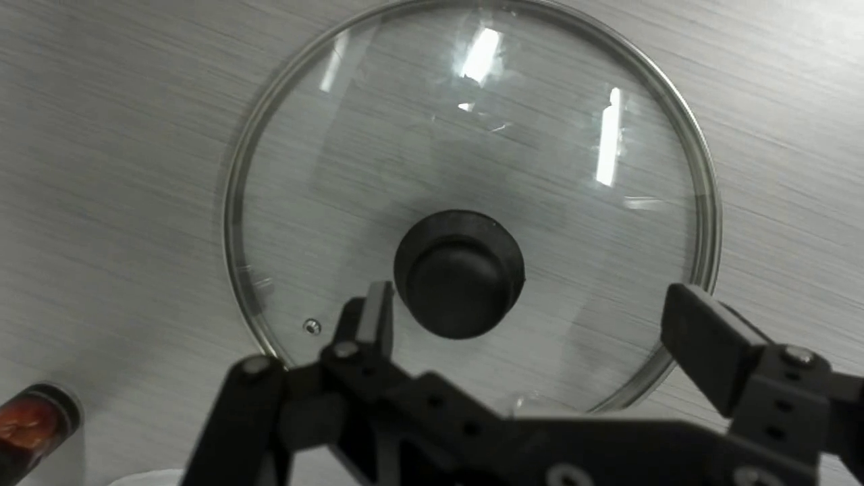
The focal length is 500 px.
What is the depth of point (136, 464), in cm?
33.2
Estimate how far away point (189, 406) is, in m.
0.31
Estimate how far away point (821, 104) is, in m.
0.23
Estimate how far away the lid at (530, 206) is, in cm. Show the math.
Physical span ≈ 25.3 cm
Opposite edges: (225, 206), (719, 206)
Apparent span = 719 - 225 = 494 px
Depth = focal length * physical span / apparent span = 500 * 25.3 / 494 = 25.6 cm
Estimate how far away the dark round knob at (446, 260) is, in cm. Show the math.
Physical span ≈ 5.6 cm
Opposite edges: (412, 226), (503, 317)
Apparent span = sqrt((503 - 412)^2 + (317 - 226)^2) = 129 px
Depth = focal length * physical span / apparent span = 500 * 5.6 / 129 = 21.7 cm
